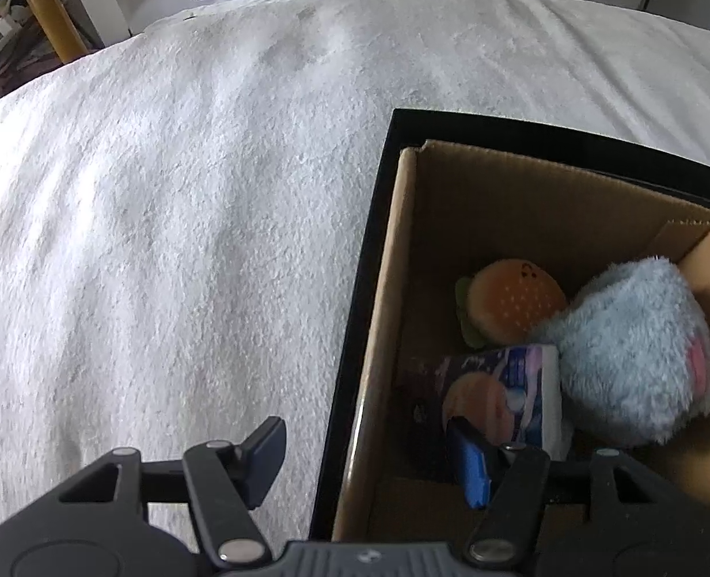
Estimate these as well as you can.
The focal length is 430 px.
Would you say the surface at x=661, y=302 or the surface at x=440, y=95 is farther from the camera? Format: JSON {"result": "surface at x=440, y=95"}
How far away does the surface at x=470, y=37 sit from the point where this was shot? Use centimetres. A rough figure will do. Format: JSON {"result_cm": 37}
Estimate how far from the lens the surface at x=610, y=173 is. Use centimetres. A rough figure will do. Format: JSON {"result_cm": 26}
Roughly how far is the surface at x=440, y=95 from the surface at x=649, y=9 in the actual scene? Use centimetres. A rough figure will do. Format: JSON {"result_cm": 152}
